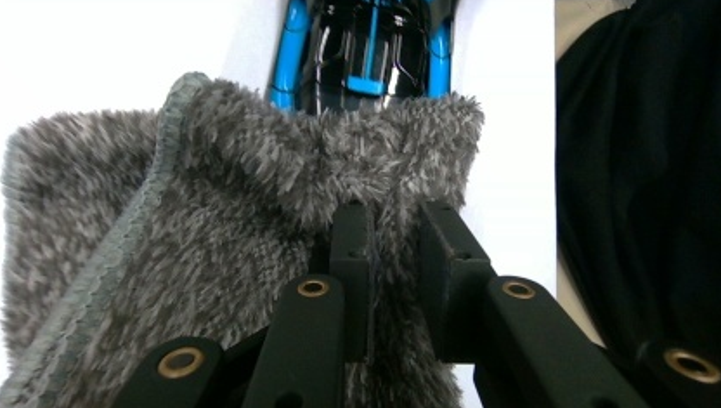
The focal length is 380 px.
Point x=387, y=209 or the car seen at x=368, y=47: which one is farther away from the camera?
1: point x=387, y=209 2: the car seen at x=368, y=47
2

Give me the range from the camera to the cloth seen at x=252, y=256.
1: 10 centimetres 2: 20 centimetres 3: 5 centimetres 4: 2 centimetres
1

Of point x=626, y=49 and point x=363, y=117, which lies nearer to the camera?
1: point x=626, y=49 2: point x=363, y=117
2

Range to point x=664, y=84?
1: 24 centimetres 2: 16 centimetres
1

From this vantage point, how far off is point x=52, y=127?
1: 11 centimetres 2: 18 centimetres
1

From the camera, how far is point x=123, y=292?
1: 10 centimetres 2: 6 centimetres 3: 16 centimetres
1

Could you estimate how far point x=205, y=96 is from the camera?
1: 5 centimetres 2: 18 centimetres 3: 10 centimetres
3

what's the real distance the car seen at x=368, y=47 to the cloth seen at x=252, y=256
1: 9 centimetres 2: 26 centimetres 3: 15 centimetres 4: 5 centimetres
1

